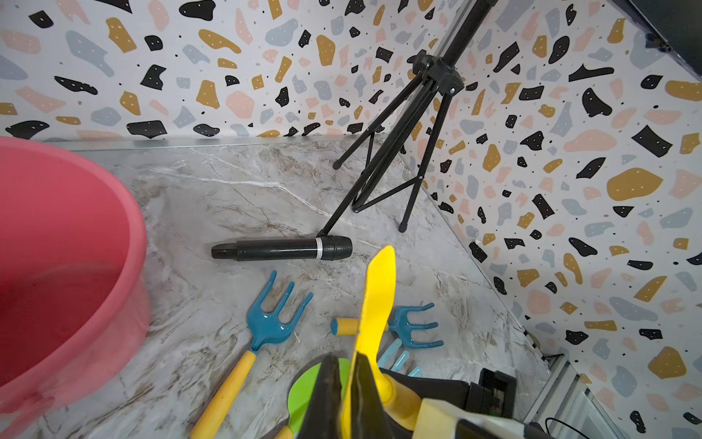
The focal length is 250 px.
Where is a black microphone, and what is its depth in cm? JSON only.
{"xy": [332, 247], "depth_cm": 44.2}
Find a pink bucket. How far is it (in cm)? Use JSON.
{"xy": [74, 296], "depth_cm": 29.7}
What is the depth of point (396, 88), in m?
0.687
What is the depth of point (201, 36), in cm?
39.4
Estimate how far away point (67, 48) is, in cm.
33.5
